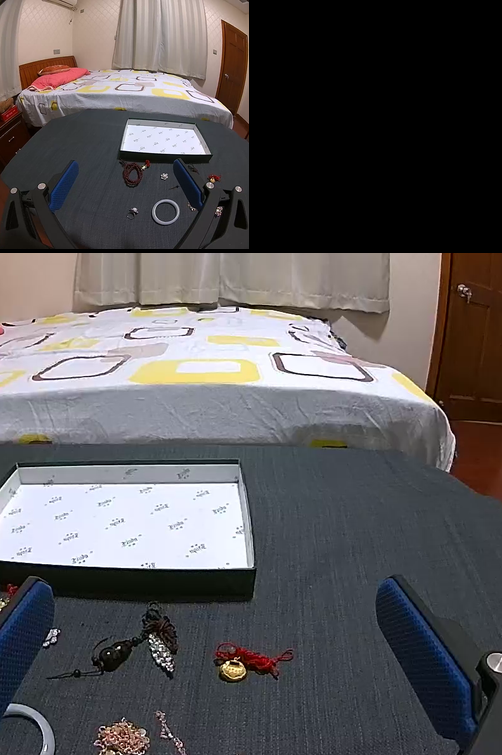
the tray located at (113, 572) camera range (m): 0.3
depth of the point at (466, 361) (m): 2.0
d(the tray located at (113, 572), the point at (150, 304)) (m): 1.8
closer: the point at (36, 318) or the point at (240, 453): point at (240, 453)
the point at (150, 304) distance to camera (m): 1.8
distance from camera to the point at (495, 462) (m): 1.8
